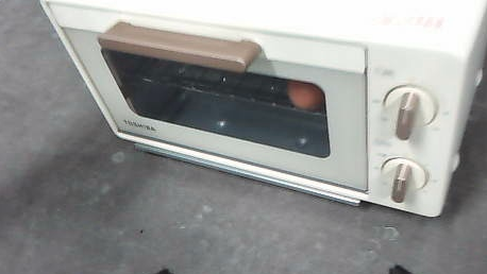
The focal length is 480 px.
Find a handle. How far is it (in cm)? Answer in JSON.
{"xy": [229, 55], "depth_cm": 34.3}
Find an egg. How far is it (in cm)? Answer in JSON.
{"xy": [306, 96], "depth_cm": 40.6}
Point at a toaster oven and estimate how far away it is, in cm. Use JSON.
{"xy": [292, 52], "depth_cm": 34.7}
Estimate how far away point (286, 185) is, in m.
0.481
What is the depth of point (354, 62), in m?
0.331
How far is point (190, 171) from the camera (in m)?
0.533
